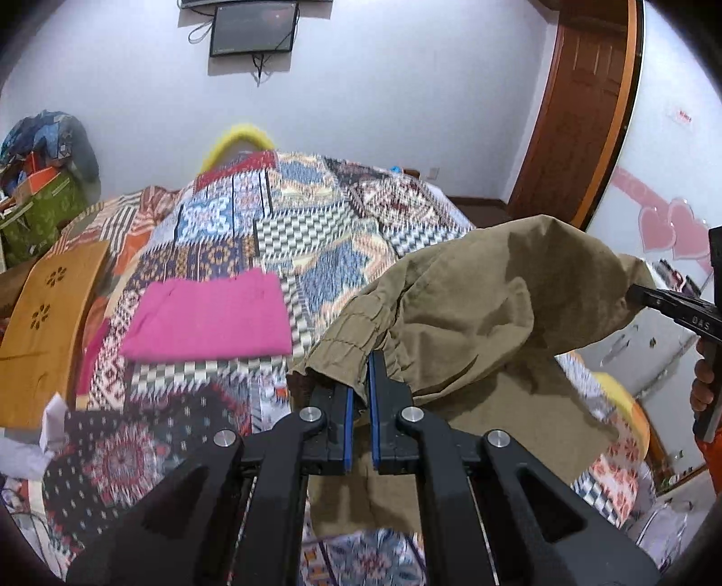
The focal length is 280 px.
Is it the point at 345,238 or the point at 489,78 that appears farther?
the point at 489,78

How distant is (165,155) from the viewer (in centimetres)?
105.3

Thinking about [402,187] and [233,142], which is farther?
[233,142]

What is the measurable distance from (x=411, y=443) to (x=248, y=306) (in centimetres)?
34.3

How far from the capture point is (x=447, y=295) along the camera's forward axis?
0.139m

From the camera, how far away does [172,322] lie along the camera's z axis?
30.9 cm

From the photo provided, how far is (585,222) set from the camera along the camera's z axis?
1021 millimetres

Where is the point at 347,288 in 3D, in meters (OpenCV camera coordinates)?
(-0.020, -0.003, 0.370)

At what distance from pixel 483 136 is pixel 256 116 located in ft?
5.203

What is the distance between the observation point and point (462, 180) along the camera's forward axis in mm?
1952

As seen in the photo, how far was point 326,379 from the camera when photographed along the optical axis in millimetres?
98

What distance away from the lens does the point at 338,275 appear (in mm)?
384

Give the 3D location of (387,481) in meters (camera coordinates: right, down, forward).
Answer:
(0.018, 0.138, 0.165)

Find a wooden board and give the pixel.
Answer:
(45, 324)

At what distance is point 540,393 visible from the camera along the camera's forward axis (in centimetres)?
20.1

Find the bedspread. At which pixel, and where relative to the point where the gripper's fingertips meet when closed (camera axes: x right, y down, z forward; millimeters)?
[316,225], offset (-93, -167, 417)

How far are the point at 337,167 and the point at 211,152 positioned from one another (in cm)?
93.0

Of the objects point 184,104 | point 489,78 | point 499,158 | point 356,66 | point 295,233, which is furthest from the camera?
point 499,158

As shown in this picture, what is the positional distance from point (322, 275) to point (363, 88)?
1.360 m

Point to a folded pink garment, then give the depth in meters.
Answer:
[207,315], 0.336 meters
